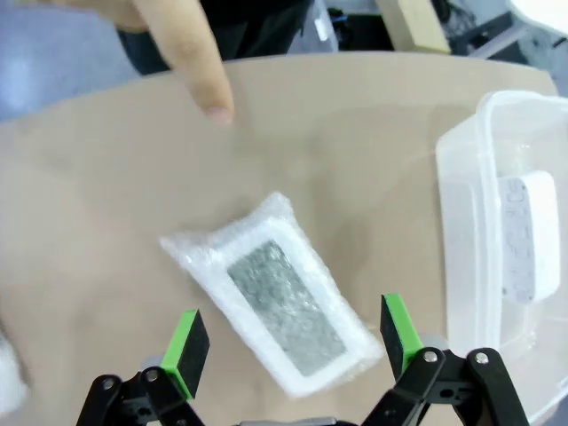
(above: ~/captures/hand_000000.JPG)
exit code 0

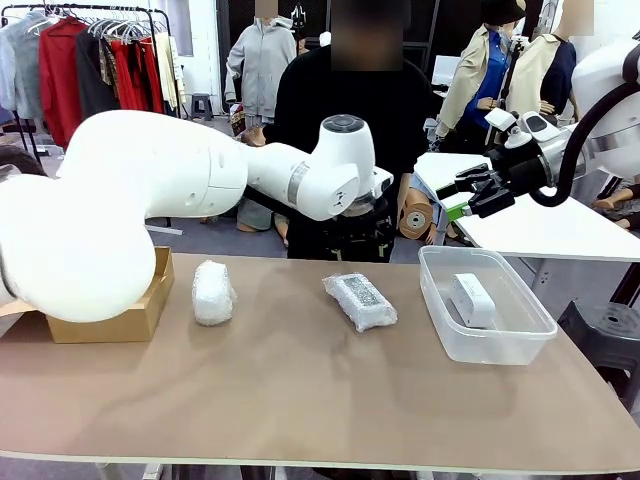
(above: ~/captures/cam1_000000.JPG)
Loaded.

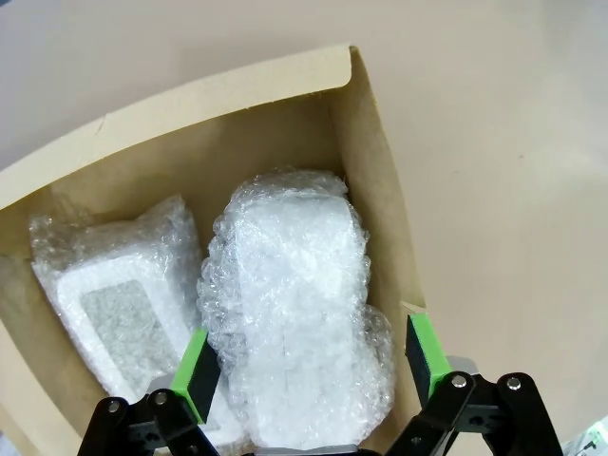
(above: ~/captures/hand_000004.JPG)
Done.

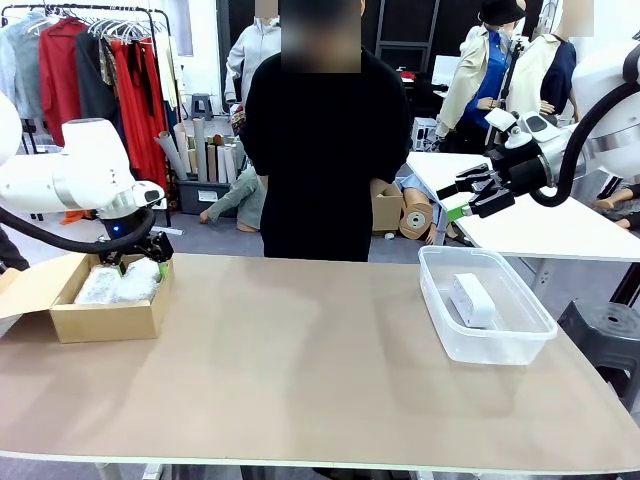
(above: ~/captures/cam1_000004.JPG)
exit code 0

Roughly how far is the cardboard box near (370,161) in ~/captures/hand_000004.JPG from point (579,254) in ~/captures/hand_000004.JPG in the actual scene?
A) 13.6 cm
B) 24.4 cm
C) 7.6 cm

B)

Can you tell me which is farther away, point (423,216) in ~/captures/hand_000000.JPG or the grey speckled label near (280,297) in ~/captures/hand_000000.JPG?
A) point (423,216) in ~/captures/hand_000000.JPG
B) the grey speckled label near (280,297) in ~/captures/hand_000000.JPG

A)

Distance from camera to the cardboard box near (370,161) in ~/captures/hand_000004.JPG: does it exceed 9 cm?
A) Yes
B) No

A)

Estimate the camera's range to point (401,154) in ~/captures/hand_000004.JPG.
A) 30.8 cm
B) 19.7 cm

B)

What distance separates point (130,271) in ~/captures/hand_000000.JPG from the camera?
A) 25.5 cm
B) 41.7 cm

A)

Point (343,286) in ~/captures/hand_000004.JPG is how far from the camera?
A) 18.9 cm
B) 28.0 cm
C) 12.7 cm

C)

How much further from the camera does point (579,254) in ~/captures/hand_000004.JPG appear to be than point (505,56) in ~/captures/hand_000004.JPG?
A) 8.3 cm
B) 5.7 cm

B)

